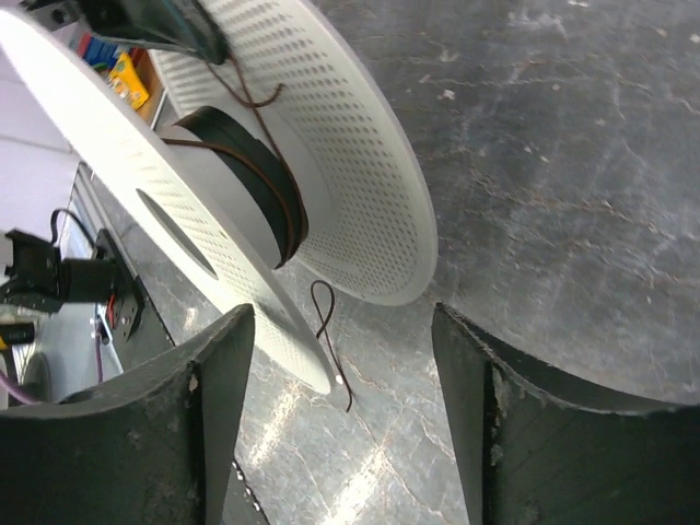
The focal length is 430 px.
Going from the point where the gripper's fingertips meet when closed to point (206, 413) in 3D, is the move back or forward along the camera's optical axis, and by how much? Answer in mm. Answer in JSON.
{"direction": "back", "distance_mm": 52}

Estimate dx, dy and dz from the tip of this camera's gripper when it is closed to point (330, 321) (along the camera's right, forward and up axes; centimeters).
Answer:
(-1.1, 16.7, -2.4)

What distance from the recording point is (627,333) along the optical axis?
0.19m

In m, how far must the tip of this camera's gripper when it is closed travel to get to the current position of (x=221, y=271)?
0.05

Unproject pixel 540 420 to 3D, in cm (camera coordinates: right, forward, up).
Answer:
(3.1, 6.8, -2.5)

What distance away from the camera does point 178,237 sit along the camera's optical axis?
20.3 centimetres

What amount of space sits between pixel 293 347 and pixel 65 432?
0.388 feet

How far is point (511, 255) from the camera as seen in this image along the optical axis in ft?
0.75

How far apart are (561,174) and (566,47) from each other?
2.57 inches

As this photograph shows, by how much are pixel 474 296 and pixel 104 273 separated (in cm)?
52.2

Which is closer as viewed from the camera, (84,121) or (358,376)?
(84,121)

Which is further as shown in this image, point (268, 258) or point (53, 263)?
point (53, 263)

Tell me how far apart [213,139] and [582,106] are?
17.5 cm

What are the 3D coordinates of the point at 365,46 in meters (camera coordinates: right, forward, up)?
(0.013, 0.309, 0.157)

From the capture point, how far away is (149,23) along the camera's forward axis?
193mm

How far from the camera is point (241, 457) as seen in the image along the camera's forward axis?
1.253 feet

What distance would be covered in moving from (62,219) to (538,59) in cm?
87.6

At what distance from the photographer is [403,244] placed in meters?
0.18

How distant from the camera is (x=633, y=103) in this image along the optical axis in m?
0.19

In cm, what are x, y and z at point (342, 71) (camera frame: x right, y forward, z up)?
(-0.2, 13.7, 6.2)

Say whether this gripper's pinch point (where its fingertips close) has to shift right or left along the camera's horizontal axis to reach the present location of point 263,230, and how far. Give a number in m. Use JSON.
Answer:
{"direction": "left", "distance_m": 0.032}

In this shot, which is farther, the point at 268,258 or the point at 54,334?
the point at 54,334

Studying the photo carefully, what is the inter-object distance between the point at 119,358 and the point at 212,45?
0.53 metres

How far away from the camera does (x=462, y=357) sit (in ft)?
0.37

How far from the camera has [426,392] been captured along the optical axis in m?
0.26

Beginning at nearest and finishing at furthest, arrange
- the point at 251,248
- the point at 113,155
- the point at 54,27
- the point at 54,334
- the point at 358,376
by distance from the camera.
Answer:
the point at 251,248
the point at 113,155
the point at 54,27
the point at 358,376
the point at 54,334

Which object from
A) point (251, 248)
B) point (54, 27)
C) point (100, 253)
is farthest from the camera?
point (100, 253)
